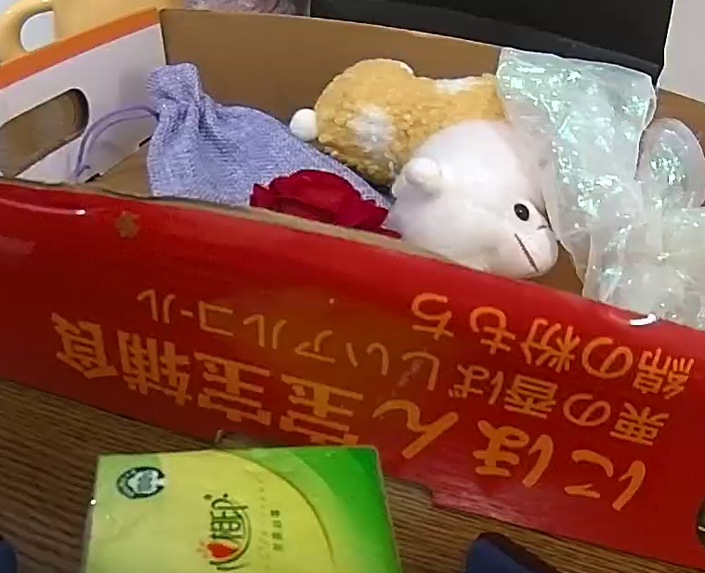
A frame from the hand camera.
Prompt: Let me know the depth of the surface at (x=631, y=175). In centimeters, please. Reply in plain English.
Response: The z-distance from the camera to the surface at (x=631, y=175) is 23.7 cm.

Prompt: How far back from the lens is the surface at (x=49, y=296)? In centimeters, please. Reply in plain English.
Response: The z-distance from the camera to the surface at (x=49, y=296) is 16.5 cm.

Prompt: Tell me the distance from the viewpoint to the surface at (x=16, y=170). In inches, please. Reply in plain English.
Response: The camera is separated from the surface at (x=16, y=170) by 10.2 in.

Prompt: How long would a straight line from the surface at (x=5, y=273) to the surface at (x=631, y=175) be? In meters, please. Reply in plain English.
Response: Going straight from the surface at (x=5, y=273) to the surface at (x=631, y=175) covers 0.208 m.

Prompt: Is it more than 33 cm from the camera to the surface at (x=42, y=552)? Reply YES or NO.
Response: NO

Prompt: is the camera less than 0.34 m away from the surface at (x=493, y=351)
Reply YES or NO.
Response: YES

